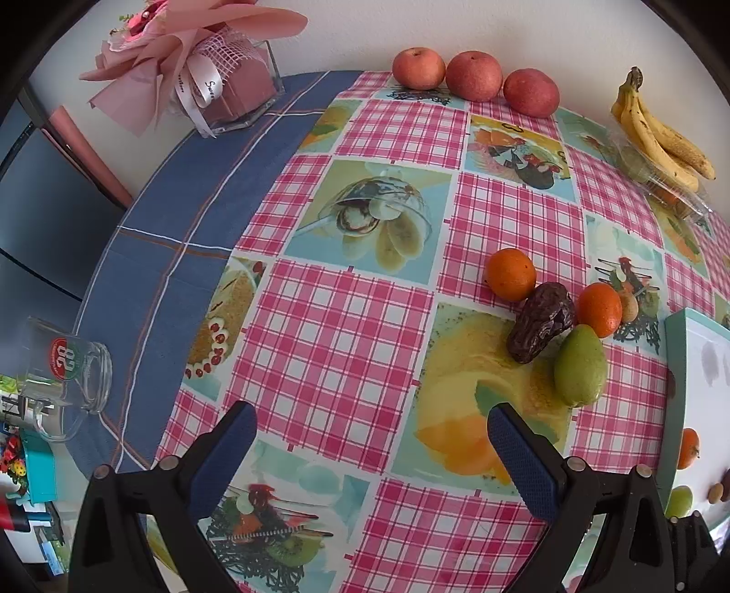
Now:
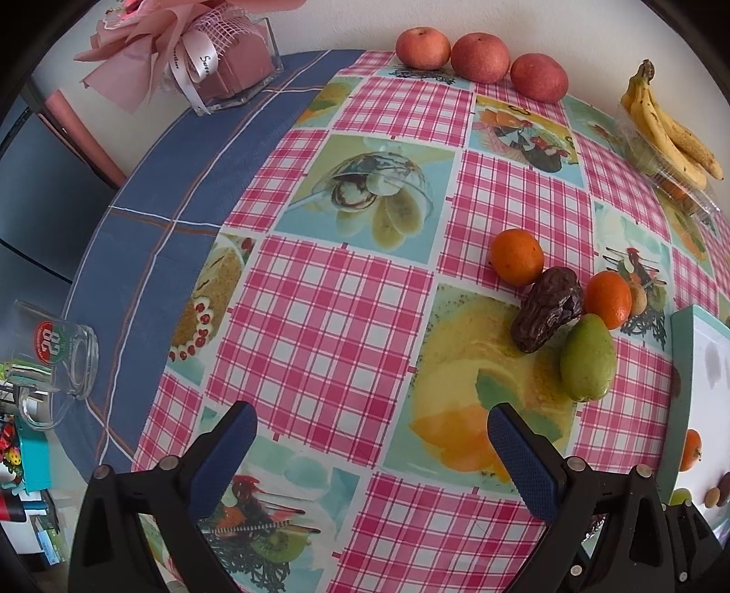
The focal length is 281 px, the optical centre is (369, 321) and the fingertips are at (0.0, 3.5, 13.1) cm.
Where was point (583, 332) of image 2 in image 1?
[574, 342]
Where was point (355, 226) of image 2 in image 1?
[360, 250]
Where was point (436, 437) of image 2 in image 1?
[440, 444]
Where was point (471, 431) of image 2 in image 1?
[472, 437]
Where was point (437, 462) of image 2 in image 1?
[441, 467]
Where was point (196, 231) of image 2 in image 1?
[208, 254]
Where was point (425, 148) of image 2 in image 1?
[423, 171]
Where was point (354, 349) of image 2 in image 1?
[362, 365]
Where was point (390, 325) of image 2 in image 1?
[395, 342]
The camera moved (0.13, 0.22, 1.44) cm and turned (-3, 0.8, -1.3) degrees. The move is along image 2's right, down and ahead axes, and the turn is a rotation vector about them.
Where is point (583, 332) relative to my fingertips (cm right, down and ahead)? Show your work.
Same point in image 1: (574, 342)
Lens distortion: too large to triangulate
Depth by eye: about 12.5 cm
Right of the camera: about 12.2 cm
Down from the camera: about 0.6 cm
Offset = (right, down, depth) - fingertips = (12.2, 0.6, 12.5) - (0.0, 3.5, 13.1) = (12.2, -2.9, -0.6) cm
Is that point where the fingertips would close? no
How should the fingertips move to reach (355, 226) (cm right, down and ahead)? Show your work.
Same point in image 1: (360, 250)
Lens distortion: small
With the camera's turn undone = (360, 250) rotated by (3, -0.8, 1.3) degrees = (358, 234)
Shift in y = 234 - 226 = 8 px, too small to triangulate
Depth by eye: about 18.6 cm
Right of the camera: about -1.0 cm
Down from the camera: about -6.5 cm
Offset = (right, down, depth) - fingertips = (-1.0, -6.5, 18.6) - (0.0, 3.5, 13.1) = (-1.0, -10.0, 5.5) cm
Is that point where the fingertips would close? no
